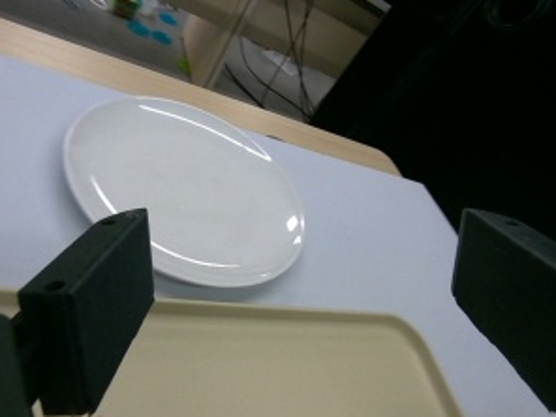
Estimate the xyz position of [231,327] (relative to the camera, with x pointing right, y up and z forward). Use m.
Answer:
(-0.031, -0.079, 0.271)

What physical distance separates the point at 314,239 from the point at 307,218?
1.03 inches

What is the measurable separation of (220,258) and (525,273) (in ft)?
0.81

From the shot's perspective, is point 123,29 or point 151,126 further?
point 123,29

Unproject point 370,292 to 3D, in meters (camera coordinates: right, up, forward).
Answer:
(0.085, -0.077, 0.377)

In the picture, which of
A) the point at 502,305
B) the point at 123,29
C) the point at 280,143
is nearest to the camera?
the point at 502,305

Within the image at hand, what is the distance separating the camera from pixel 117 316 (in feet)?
0.25

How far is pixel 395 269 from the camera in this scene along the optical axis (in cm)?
42.5

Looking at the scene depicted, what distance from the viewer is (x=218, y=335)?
0.862ft

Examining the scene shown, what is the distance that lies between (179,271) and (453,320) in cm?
29.3

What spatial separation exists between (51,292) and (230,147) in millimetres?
341

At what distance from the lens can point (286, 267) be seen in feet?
1.05

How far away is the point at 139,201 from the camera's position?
30.1 centimetres

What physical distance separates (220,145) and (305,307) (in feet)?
0.59

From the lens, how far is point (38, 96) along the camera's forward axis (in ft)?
1.04

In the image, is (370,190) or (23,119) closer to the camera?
(23,119)

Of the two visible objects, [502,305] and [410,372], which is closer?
[502,305]

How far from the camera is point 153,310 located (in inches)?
9.58

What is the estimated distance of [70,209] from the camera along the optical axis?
0.27 metres

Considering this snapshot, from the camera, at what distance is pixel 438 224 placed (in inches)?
21.82

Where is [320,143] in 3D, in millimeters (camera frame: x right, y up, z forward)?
(59, 91, 571)

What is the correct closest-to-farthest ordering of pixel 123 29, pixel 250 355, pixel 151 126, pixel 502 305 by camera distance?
pixel 502 305 → pixel 250 355 → pixel 151 126 → pixel 123 29

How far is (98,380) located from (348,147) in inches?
22.67
